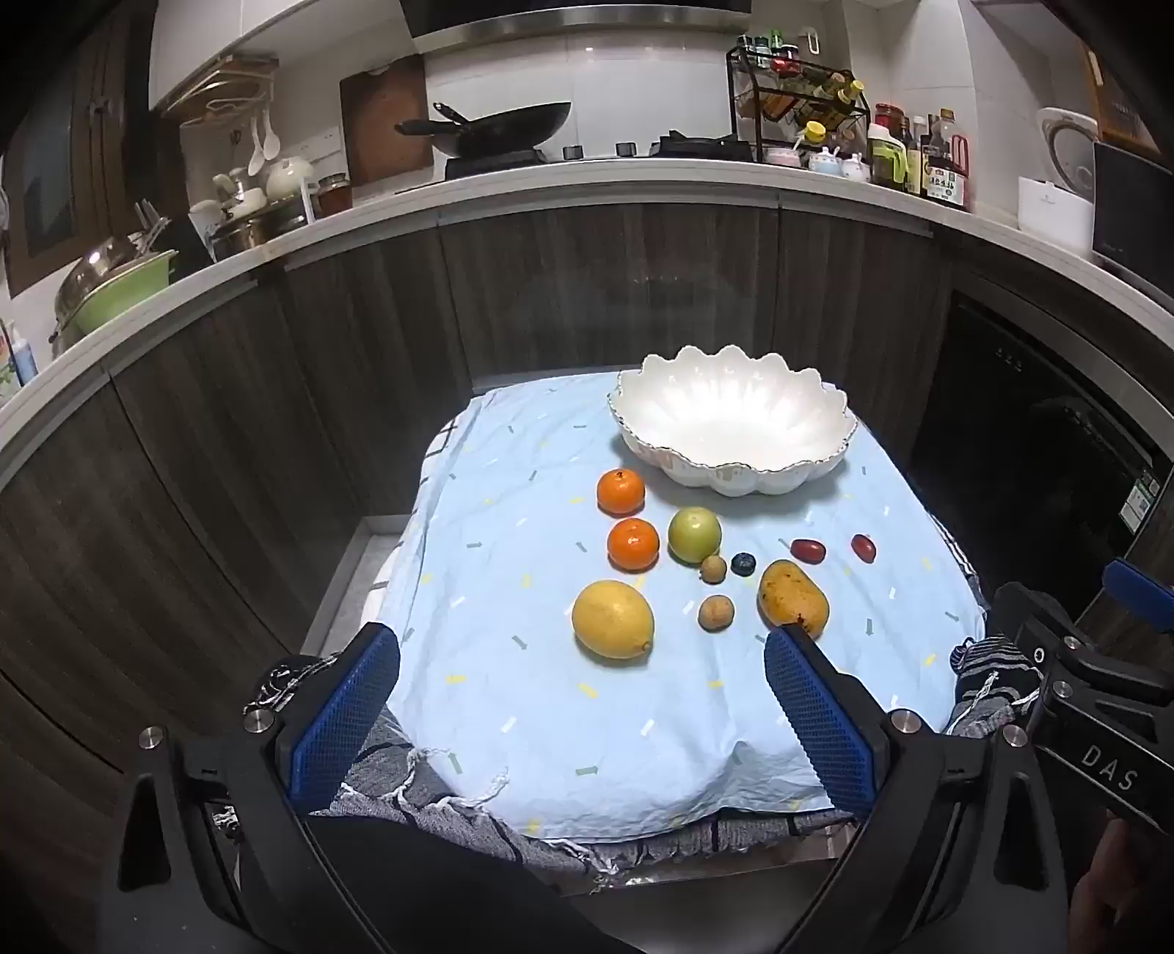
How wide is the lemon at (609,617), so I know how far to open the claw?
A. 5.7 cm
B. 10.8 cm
A.
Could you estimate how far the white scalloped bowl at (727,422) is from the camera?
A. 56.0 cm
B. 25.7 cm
A.
